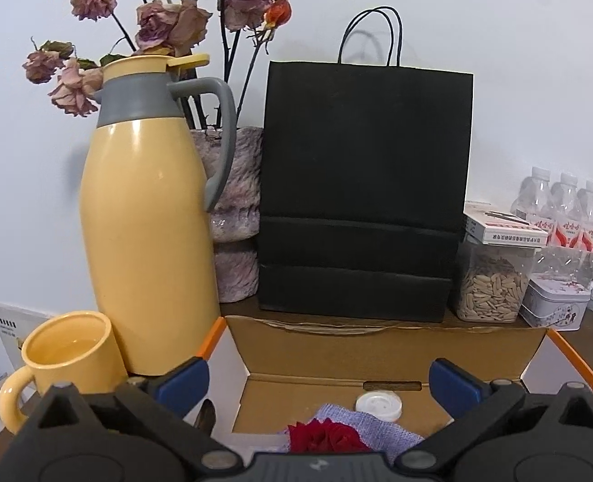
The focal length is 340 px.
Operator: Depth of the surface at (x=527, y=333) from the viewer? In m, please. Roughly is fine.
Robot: 0.27m
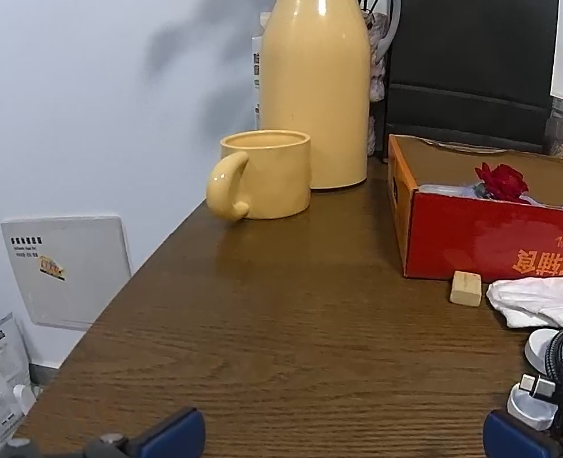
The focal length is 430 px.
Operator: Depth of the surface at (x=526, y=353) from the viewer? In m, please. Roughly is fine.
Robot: 0.22m
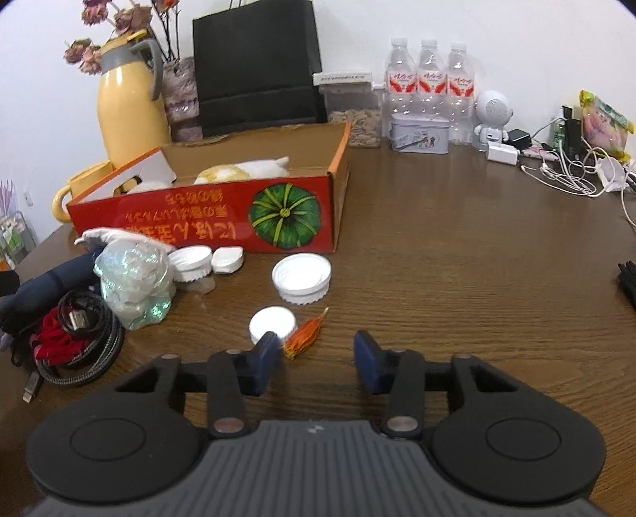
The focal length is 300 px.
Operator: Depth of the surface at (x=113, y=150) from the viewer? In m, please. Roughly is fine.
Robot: 0.44m
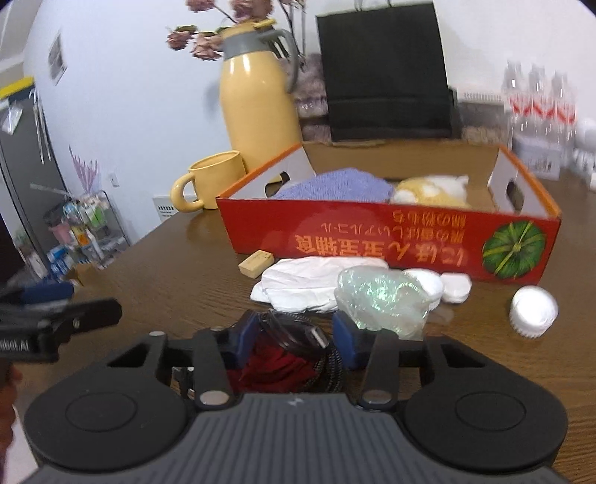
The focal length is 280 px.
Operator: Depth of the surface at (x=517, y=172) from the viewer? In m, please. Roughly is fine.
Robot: 0.24m
